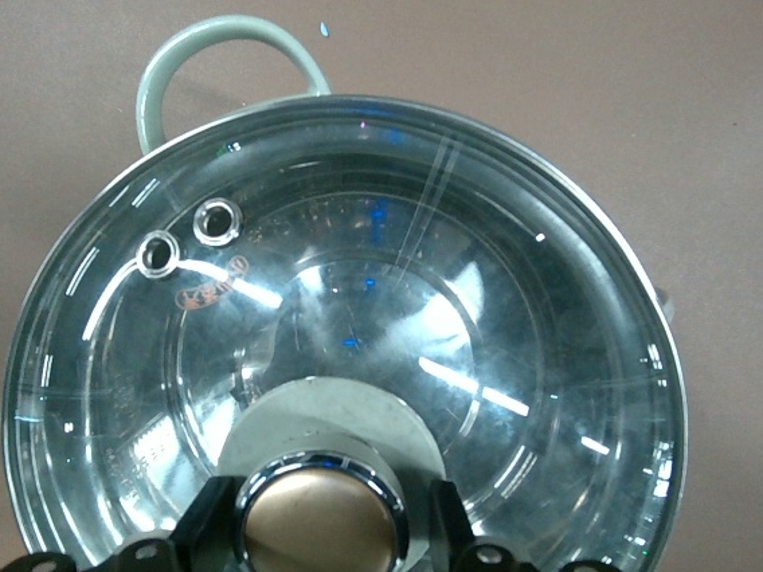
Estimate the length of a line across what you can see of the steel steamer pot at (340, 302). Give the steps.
Actual size ≈ 23.1 cm
Opposite edges: (57, 245), (666, 535)
Size in the image = sqrt((666 - 57)^2 + (535 - 245)^2) = 675 px
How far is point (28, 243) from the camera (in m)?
0.316
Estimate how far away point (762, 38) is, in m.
0.278
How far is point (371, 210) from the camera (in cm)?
21.1
